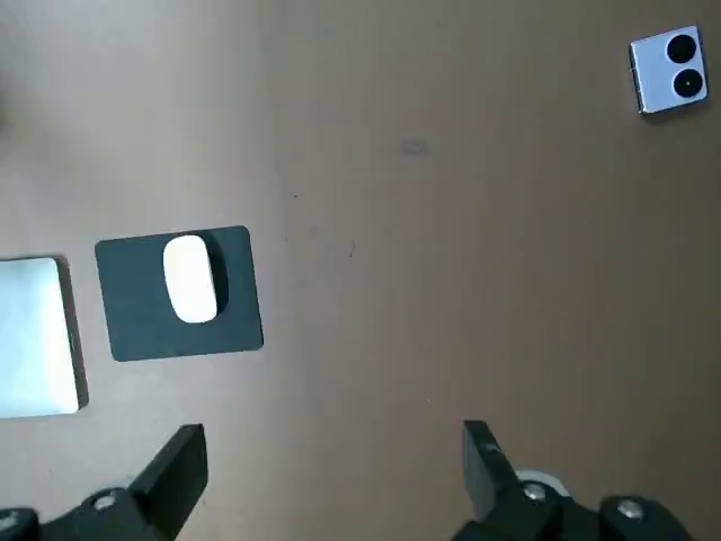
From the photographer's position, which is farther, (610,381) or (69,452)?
(69,452)

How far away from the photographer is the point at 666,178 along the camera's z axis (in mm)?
537

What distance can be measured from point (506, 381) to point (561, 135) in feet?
1.046

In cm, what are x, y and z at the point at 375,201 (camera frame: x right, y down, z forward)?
(1.7, -9.0, 55.4)

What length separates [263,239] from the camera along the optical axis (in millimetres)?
564

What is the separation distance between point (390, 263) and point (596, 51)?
1.180ft

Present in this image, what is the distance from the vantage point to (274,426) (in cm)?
58.8

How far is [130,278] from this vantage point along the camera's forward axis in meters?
0.577

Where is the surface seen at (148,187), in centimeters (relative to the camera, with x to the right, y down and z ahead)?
(-27.8, -11.0, 56.4)

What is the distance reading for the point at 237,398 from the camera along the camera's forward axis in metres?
0.586

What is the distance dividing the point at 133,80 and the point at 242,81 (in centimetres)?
14.1

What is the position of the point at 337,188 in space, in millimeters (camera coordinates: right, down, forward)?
(-31, -106, 554)

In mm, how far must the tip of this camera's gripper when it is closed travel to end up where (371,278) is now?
411

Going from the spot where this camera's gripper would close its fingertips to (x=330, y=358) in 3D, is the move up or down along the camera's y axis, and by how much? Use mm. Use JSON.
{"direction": "down", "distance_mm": 59}

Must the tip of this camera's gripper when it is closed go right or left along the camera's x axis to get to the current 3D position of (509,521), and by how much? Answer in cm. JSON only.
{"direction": "right", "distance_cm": 3.9}

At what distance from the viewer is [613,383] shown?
1.849ft

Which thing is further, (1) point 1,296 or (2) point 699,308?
(1) point 1,296

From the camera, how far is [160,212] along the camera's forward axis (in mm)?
566

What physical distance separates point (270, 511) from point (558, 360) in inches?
17.30

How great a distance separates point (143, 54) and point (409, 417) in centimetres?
58.0

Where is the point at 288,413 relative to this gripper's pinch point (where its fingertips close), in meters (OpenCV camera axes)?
(-0.090, 0.134, 0.430)

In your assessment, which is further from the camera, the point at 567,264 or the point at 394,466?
the point at 394,466

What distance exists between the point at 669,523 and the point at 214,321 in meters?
0.553

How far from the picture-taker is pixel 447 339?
1.860ft

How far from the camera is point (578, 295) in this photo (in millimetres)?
554
